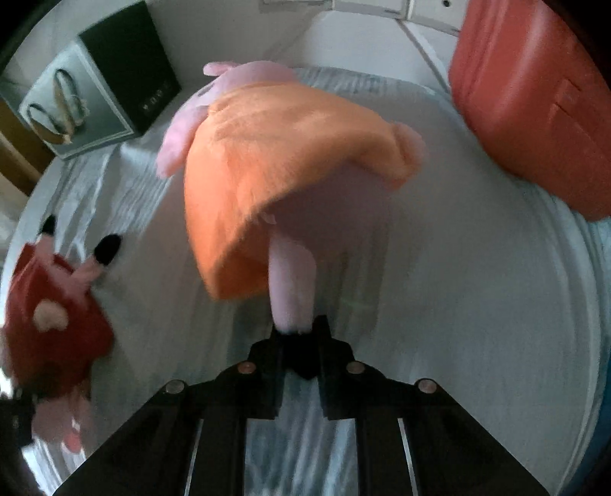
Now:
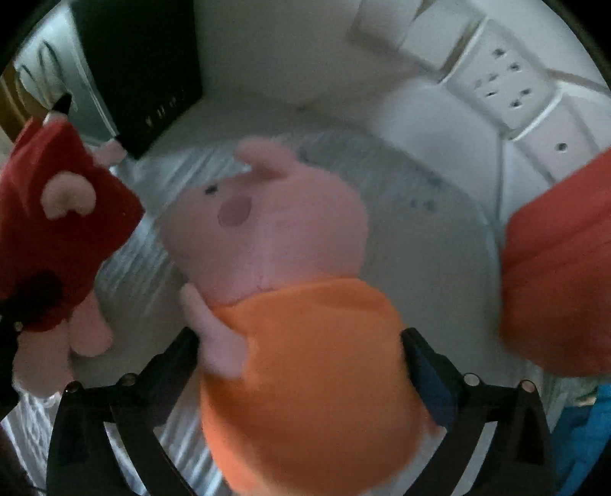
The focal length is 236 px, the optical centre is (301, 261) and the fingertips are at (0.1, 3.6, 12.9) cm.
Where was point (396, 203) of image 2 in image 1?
[340, 93]
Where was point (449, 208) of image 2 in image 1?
[393, 89]
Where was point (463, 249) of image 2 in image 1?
[420, 110]
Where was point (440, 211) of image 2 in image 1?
[386, 93]
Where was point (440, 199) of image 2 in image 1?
[383, 87]
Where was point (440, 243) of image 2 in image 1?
[394, 109]
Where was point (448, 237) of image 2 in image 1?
[400, 105]
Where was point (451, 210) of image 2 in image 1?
[395, 90]
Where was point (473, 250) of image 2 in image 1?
[430, 110]
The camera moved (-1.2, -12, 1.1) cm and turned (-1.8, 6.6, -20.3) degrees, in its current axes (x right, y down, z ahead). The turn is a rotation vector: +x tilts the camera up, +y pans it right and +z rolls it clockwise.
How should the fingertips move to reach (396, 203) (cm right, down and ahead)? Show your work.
Same point in image 1: (340, 93)
Lens distortion: too large to triangulate
Depth by eye ~ 21.6 cm
Right of the camera ~ 9.4 cm
Down from the camera ~ -5.7 cm
From the fingertips = (right, down, depth) - fingertips = (9.4, -5.7, 21.6) - (0.1, 3.6, 12.9) = (9.3, -9.3, 8.7) cm
Between the fingers? no
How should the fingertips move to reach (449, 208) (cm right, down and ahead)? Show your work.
Same point in image 1: (393, 89)
Lens distortion: too large to triangulate
Depth by eye ~ 23.1 cm
Right of the camera ~ 17.3 cm
Down from the camera ~ -6.1 cm
From the fingertips = (right, down, depth) - fingertips = (17.3, -6.1, 23.1) - (0.1, 3.6, 12.9) = (17.2, -9.7, 10.2) cm
Between the fingers? no
